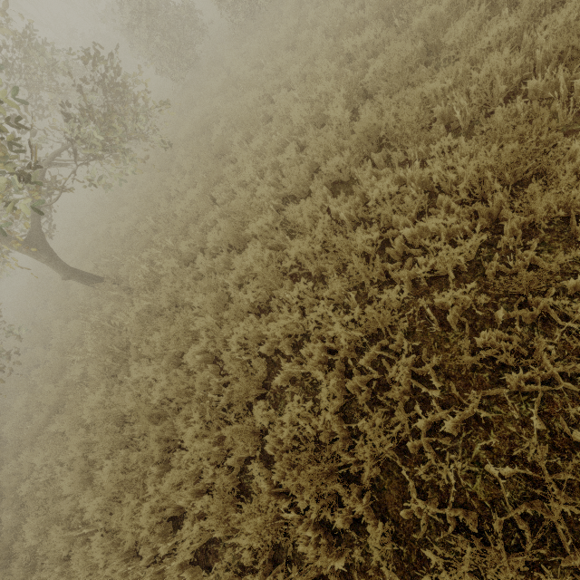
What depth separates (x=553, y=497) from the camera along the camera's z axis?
2.40 m

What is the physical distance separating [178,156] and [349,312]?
987 centimetres

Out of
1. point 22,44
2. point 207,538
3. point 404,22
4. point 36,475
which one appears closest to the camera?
point 207,538

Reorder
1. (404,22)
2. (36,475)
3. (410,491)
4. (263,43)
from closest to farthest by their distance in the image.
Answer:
(410,491), (404,22), (36,475), (263,43)

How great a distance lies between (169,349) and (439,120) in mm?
6518

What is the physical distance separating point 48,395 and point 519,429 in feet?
33.6

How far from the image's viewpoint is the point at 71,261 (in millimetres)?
13594

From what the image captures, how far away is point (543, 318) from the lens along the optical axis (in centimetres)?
303

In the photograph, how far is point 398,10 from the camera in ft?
21.3

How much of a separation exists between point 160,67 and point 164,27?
1.69m

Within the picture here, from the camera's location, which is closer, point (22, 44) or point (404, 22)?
point (404, 22)

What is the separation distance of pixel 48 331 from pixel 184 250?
26.2 ft

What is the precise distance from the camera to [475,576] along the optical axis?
8.41 feet

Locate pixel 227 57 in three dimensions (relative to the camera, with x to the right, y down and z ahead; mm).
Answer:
(-2482, -9162, 11430)

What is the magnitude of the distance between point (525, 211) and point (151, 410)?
254 inches

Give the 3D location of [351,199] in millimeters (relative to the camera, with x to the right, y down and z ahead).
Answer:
(1025, -1511, 4859)

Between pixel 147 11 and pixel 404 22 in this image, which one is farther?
pixel 147 11

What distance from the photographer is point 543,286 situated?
314 centimetres

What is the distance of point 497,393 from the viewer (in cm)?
293

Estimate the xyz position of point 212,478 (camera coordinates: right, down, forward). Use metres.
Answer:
(-1.17, 2.86, 4.39)

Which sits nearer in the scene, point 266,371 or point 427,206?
point 427,206

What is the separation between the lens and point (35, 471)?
24.4 feet

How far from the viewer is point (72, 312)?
1023 centimetres
